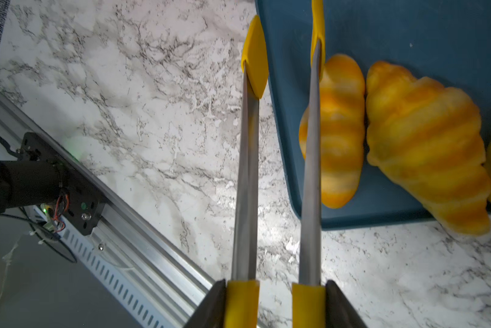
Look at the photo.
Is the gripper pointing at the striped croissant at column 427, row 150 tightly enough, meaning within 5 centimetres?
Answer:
nope
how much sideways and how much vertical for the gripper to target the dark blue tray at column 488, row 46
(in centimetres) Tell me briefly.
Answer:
Shift it 18.2 centimetres right and 10.3 centimetres up.
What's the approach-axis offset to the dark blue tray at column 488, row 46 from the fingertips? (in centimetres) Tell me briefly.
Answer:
Around 14.3 centimetres to go.
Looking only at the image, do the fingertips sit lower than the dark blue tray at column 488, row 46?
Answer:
Yep.
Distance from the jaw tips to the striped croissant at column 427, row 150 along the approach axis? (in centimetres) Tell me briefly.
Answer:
About 7.5 centimetres.
